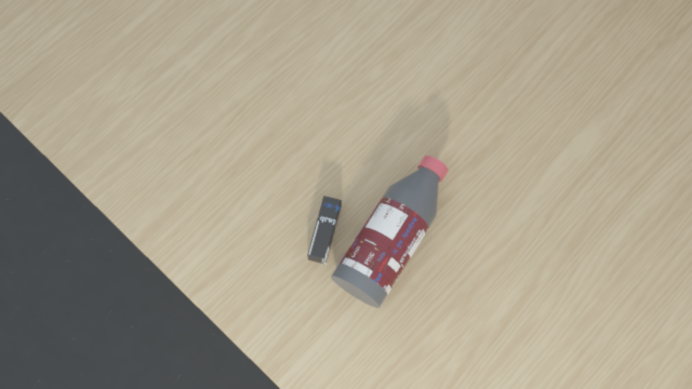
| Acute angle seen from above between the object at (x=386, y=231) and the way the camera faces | 32° |
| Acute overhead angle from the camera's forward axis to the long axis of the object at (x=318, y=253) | 14° |
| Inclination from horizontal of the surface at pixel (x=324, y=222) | 0° |
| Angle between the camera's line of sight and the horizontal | 73° |
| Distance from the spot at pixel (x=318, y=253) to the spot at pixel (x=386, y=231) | 0.08 m |
